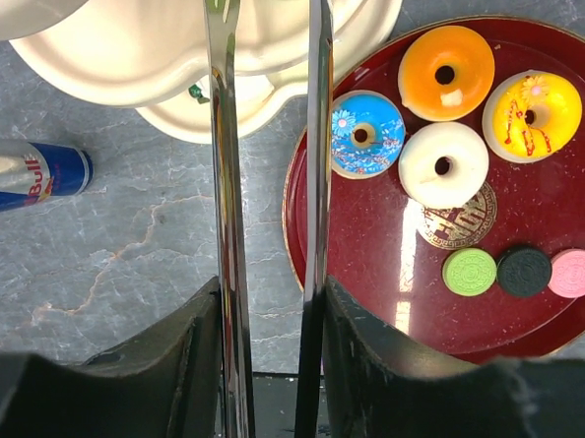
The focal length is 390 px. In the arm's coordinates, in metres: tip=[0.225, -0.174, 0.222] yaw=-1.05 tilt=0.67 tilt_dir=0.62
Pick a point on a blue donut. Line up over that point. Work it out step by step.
Blue donut: at (360, 156)
Where the gripper would land: (292, 214)
Gap right in the image ≈ 0.055 m
Gap up in the image ≈ 0.050 m
Image right, in the arm's axes = (cos(yaw), sin(yaw)) = (cos(-1.05), sin(-1.05)) = (0.498, -0.867)
Image up, in the arm's axes = (-sin(yaw), cos(yaw)) = (0.867, 0.498)
Move = gap right × image right + gap up × image up = 0.055 × (0.498, -0.867) + 0.050 × (0.867, 0.498) = (0.071, -0.023) m
Goal = tip + move = (0.225, -0.174) + (0.071, -0.023) = (0.296, -0.197) m
Length of the move = √(0.071² + (-0.023)²) = 0.075 m
Lined up before moving (within 0.02 m)? 0.075 ≥ 0.02, so no
